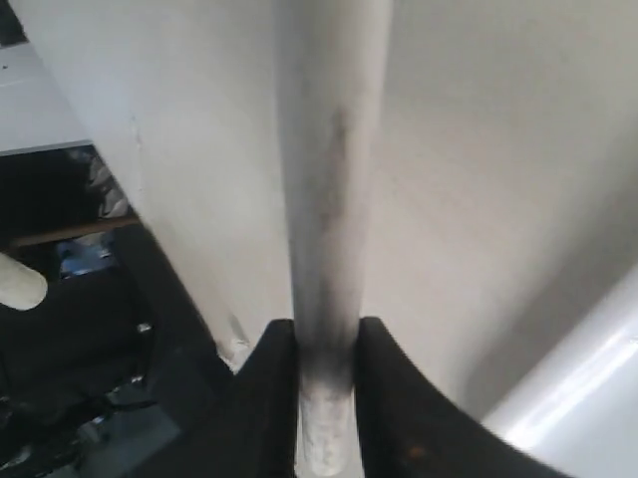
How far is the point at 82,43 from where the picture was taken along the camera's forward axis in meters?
0.41

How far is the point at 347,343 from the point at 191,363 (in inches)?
9.89

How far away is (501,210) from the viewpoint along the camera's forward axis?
0.15m

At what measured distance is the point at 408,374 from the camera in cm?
8.9

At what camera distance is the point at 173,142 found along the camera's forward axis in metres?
0.32

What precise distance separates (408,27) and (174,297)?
251mm

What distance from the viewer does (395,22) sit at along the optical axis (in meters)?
0.17

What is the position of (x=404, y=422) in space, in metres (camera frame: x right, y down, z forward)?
(0.013, 0.030, 0.074)

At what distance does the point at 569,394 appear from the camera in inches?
5.63

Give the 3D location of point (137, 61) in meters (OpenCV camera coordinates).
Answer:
(-0.123, -0.108, 0.337)

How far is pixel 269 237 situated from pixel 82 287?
167 mm

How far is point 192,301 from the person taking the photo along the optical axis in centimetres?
34.5

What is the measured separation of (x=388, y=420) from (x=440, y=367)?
117mm

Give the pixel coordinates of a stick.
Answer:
[324,199]

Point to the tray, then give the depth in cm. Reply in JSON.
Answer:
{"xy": [588, 399], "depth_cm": 14.0}

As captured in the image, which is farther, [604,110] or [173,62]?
[173,62]

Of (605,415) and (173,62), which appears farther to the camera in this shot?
(173,62)

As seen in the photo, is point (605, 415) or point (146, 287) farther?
point (146, 287)

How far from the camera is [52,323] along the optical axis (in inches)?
12.66
